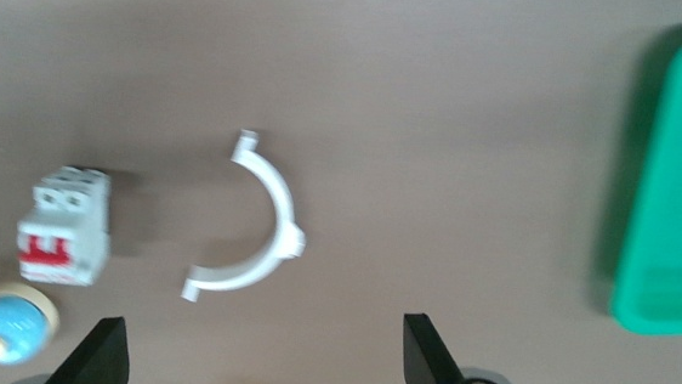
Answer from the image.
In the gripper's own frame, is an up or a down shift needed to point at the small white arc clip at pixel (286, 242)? down
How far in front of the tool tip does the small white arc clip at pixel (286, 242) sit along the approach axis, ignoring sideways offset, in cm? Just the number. 21.2
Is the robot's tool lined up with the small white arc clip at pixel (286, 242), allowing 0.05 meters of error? yes
